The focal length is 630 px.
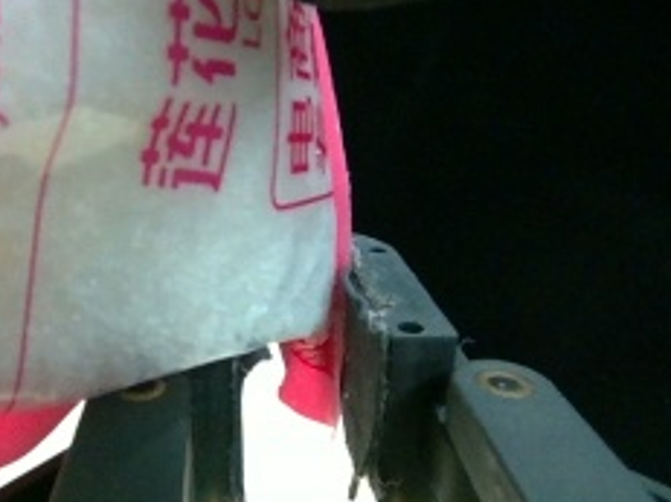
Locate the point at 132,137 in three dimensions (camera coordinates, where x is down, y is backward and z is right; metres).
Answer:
(-0.011, -0.059, -0.020)

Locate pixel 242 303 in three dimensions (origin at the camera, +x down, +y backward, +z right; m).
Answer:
(0.006, -0.074, -0.011)

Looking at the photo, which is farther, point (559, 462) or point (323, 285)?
point (323, 285)

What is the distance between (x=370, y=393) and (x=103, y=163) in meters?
0.043

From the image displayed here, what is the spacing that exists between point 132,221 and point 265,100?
0.019 meters

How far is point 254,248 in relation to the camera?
0.073 m

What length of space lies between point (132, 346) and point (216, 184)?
0.020 meters

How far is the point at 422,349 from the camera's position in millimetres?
77

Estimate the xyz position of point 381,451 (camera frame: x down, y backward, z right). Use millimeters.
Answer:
(25, -81, 5)

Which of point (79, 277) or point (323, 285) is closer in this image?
point (79, 277)

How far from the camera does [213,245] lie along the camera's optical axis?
69mm

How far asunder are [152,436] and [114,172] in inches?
1.05

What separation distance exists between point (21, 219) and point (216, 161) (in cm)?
2.1

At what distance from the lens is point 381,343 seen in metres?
0.076

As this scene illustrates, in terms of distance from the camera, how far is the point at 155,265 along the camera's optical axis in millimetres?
65

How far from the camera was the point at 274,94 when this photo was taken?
68mm

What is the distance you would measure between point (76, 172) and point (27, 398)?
2.6cm

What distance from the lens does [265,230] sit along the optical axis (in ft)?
0.241

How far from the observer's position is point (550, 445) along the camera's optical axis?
0.066m

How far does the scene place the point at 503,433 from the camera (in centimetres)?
6.7
